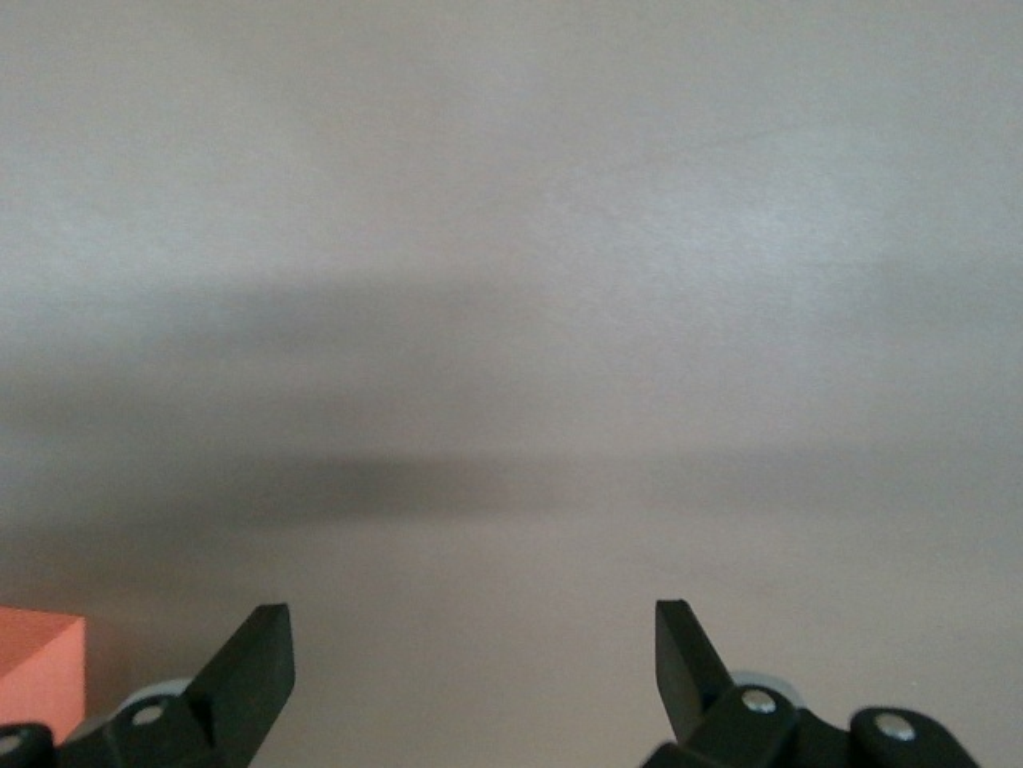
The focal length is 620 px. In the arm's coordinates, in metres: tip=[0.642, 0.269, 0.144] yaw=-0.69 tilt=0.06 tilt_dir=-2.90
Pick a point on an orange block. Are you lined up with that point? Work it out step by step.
Orange block: at (40, 644)
Going straight down, the gripper lands at: (501, 459)
Gap right in the picture ≈ -0.228 m
Gap up in the picture ≈ -0.087 m
Picture right, in the arm's axes = (cos(yaw), sin(yaw)) = (cos(-0.69), sin(-0.69)) = (0.771, -0.637)
Picture up, in the arm's axes = (-sin(yaw), cos(yaw)) = (0.637, 0.771)
Move = gap right × picture right + gap up × picture up = -0.228 × (0.771, -0.637) + (-0.087) × (0.637, 0.771) = (-0.231, 0.078) m
New position = tip + move = (0.642, 0.269) + (-0.231, 0.078) = (0.411, 0.347) m
Length of the move = √((-0.231)² + 0.078²) = 0.244 m
Lined up (within 0.02 m)? 0.244 ≥ 0.02, so no
